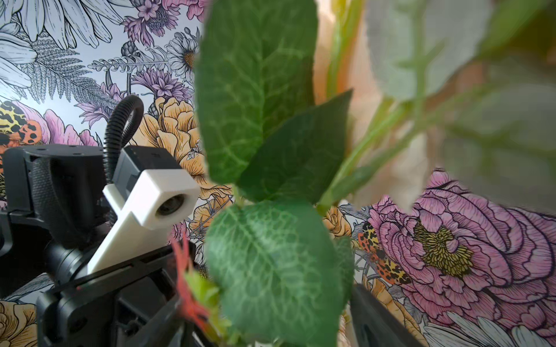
(1) In terms of distance to the camera, which is greater: the spot at 66,13 or the spot at 74,241?
Solution: the spot at 66,13
(2) Who's farther from the camera here, the spot at 52,198 or the spot at 143,30?
Solution: the spot at 143,30
(3) From the camera, how far is the spot at 454,208, in cm?
Solution: 33.4 centimeters
(4) Please determine how far apart the spot at 143,30 and the spot at 131,75 are. [cm]
Solution: 11.4 centimeters
(5) Find the distance between the spot at 149,195 and the camera. [cm]
Solution: 11.0 centimeters
(6) how far apart the spot at 74,241 and the spot at 52,198
[cm]
Solution: 3.7 centimeters
(7) Tell me if the spot at 131,75 is beyond 31 centimeters from the camera.
Solution: yes
